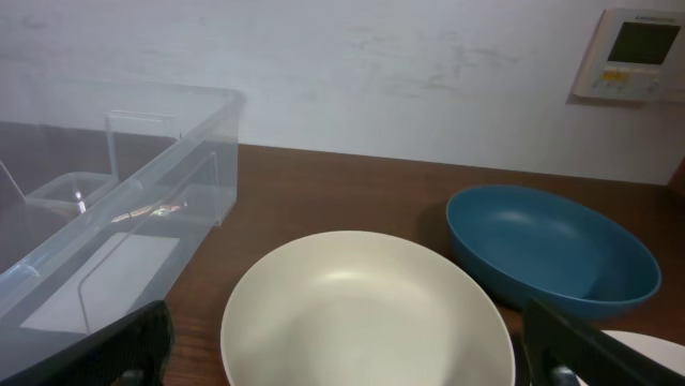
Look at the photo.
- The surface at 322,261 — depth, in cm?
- Its depth is about 33.2 centimeters.
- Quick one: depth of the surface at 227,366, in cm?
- Close to 20.8 centimeters.
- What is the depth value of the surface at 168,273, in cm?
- The surface at 168,273 sits about 31.6 centimeters away.
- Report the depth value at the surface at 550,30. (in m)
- Depth: 0.498 meters.
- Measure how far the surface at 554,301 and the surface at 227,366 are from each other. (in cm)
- It's about 26.1 centimeters.
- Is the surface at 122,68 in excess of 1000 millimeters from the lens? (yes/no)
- no
